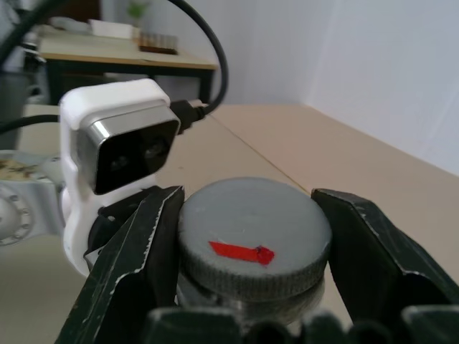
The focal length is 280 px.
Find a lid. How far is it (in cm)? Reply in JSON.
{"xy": [254, 240], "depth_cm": 7.7}
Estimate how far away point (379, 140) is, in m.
0.742
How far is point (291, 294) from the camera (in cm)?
7.0
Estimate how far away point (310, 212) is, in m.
0.088
